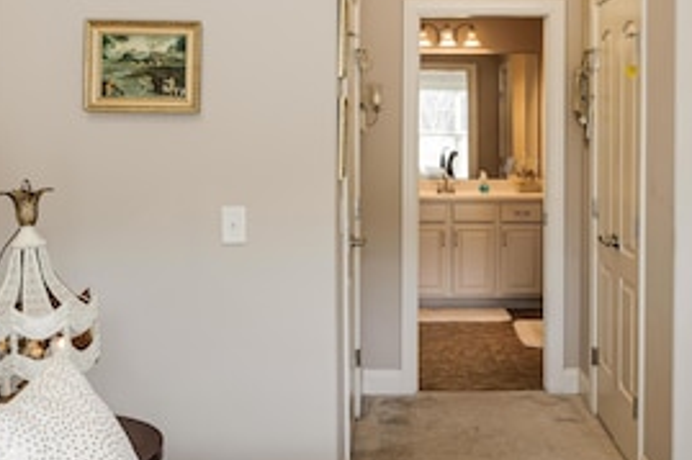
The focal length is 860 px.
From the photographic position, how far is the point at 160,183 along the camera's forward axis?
2.90m

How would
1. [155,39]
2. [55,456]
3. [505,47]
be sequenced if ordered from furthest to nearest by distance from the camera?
[505,47]
[155,39]
[55,456]

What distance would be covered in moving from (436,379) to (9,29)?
3.02 meters

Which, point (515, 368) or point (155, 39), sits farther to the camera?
point (515, 368)

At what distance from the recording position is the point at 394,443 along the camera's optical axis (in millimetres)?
3953

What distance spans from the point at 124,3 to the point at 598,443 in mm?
2725

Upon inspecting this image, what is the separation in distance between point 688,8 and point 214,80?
5.28ft

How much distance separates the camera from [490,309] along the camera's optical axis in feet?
22.1

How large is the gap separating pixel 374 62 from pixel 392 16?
10.2 inches

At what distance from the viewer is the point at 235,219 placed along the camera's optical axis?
2889 mm

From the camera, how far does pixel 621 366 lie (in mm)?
3714

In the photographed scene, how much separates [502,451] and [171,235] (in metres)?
1.83

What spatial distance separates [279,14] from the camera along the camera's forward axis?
2.82 metres

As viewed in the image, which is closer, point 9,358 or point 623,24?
point 9,358

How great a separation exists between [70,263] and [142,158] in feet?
1.37

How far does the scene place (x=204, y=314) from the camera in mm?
2928

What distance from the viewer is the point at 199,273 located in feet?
9.57

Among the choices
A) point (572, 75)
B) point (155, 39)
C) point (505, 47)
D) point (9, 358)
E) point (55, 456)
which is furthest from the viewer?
point (505, 47)

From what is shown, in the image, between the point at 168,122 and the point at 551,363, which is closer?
the point at 168,122

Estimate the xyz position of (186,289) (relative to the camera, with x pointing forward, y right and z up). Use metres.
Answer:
(2.92, -0.52, -0.19)

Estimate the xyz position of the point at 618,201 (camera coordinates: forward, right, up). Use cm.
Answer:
(367, 119, 13)

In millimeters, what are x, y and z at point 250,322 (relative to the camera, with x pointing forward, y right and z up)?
(2921, -307, -299)

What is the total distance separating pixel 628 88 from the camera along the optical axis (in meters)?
3.48
